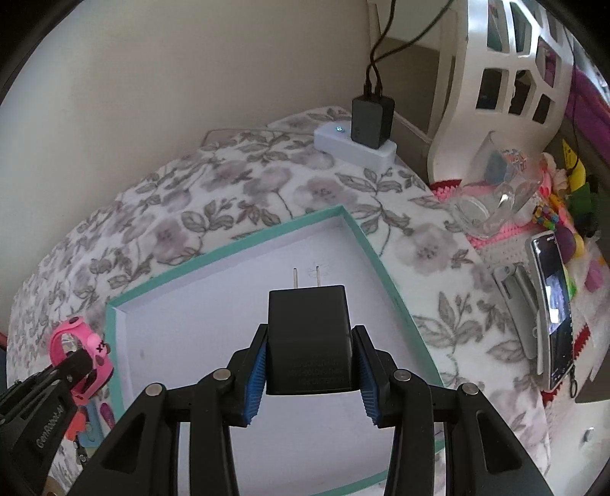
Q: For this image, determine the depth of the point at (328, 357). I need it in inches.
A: 3.8 inches
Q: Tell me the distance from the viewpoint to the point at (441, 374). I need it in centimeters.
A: 16.7 centimeters
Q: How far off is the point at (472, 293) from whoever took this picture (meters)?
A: 0.197 meters
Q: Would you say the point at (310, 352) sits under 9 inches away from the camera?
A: yes
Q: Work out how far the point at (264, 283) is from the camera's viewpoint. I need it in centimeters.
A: 22.5 centimeters
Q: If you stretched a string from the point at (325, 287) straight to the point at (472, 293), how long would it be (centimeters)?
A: 18.0 centimeters
